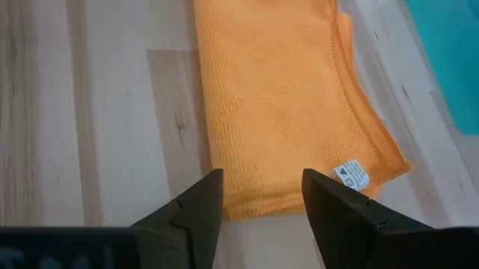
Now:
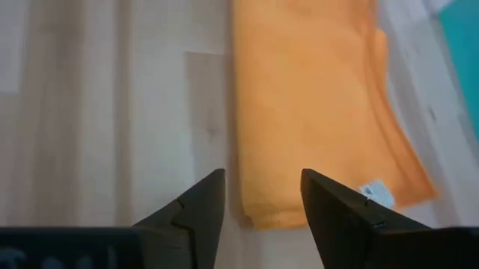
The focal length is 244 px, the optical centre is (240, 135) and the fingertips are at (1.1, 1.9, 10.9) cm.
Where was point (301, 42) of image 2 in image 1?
[267, 32]
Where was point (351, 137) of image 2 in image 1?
[324, 120]
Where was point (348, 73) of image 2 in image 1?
[317, 58]
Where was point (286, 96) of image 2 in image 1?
[254, 86]
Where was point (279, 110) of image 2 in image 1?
[248, 100]
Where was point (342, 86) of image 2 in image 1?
[311, 71]
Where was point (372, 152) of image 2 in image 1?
[345, 132]
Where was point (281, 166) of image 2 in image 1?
[253, 154]
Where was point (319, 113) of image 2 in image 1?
[289, 99]
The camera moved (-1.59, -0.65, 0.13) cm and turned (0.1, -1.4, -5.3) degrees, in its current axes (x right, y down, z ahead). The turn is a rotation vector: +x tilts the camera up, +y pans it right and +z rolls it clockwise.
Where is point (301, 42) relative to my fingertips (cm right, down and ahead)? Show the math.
Same point in image 1: (267, 32)
Lens distortion: small
Corrected for the turn = (267, 32) rotated by (-0.1, 1.4, 5.3) degrees = (282, 35)
Disparity in x = 282 - 301 = -19 px
Pixels from centre = 282 - 240 = 42 px
Depth = (focal length · move right - pixels from centre · move ahead) / disparity = (244 · (-1.59) - 42 · 0.13) / (-19) = (-387.96 - 5.46) / (-19) = -393.42 / (-19) = 20.7 cm
Right of the camera = (x - centre x) · depth / focal length = (301 - 240) · 20.7 / 244 = 5.2 cm
Down from the camera = (y - centre y) · depth / focal length = (42 - 135) · 20.7 / 244 = -7.9 cm
Offset = (right, down, depth) - fingertips = (5.2, -7.9, 20.7) - (1.1, 1.9, 10.9) = (4.1, -9.8, 9.8) cm
Would the fingertips close on that exact spot? no
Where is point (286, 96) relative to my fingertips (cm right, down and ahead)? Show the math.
Same point in image 1: (254, 86)
Lens distortion: small
Corrected for the turn = (254, 86) rotated by (-0.1, 1.4, 5.3) degrees = (264, 88)
Disparity in x = 264 - 286 = -22 px
Pixels from centre = 264 - 240 = 24 px
Depth = (focal length · move right - pixels from centre · move ahead) / disparity = (244 · (-1.59) - 24 · 0.13) / (-22) = (-387.96 - 3.12) / (-22) = -391.08 / (-22) = 17.8 cm
Right of the camera = (x - centre x) · depth / focal length = (286 - 240) · 17.8 / 244 = 3.4 cm
Down from the camera = (y - centre y) · depth / focal length = (96 - 135) · 17.8 / 244 = -2.8 cm
Offset = (right, down, depth) - fingertips = (3.4, -2.8, 17.8) - (1.1, 1.9, 10.9) = (2.3, -4.7, 6.9) cm
Would the fingertips close on that exact spot? no
